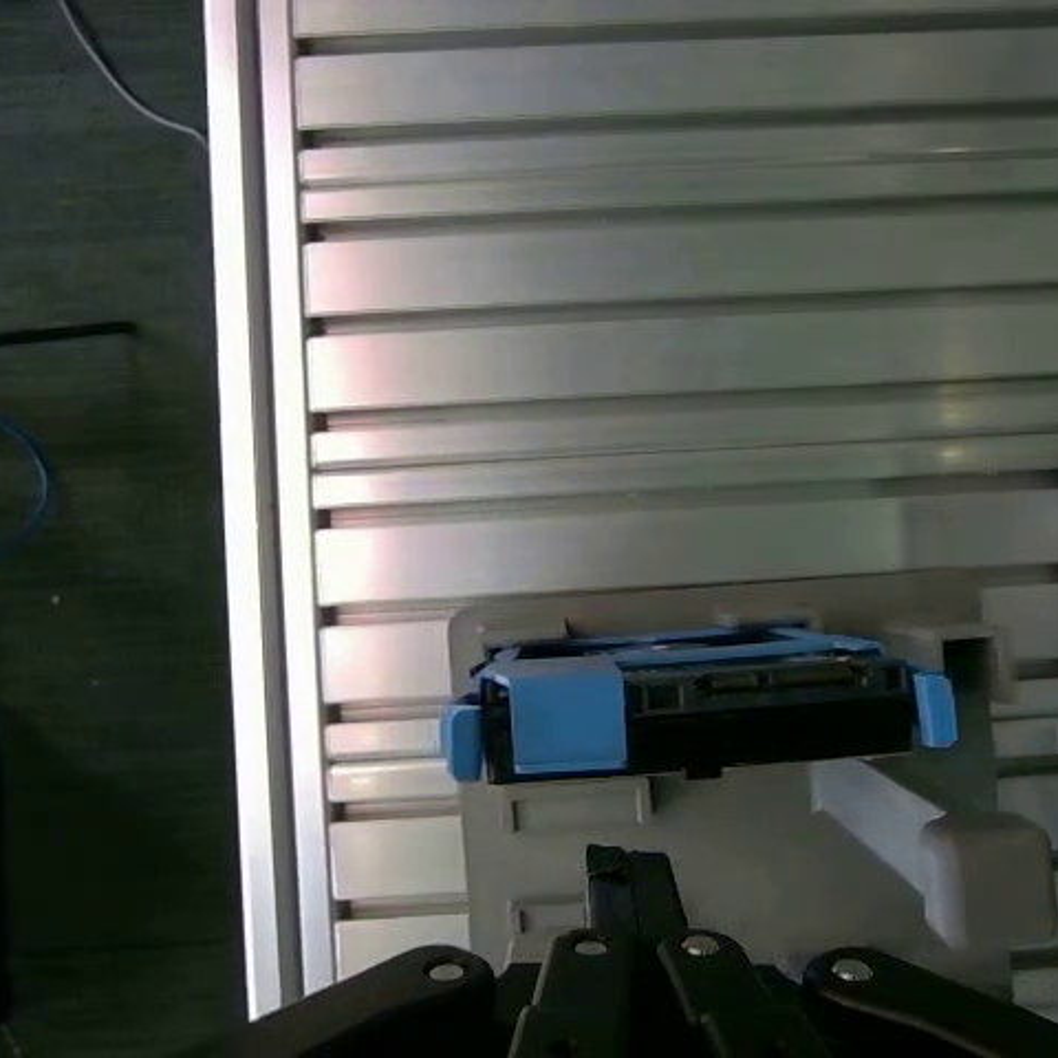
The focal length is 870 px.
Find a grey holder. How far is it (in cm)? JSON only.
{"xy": [799, 884], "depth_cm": 34.9}
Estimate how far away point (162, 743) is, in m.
1.161
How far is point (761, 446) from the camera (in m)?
0.362
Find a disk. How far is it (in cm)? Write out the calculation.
Pixel: (693, 710)
Opposite edges: (441, 721), (951, 685)
Size in pixels = √((951 − 441)² + (721 − 685)²) = 511 px
Physical size ≈ 11.4 cm
Distance = focal length × physical size / size in pixels = 870 × 11.4 / 511 = 19.4 cm
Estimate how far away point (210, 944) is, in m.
1.153
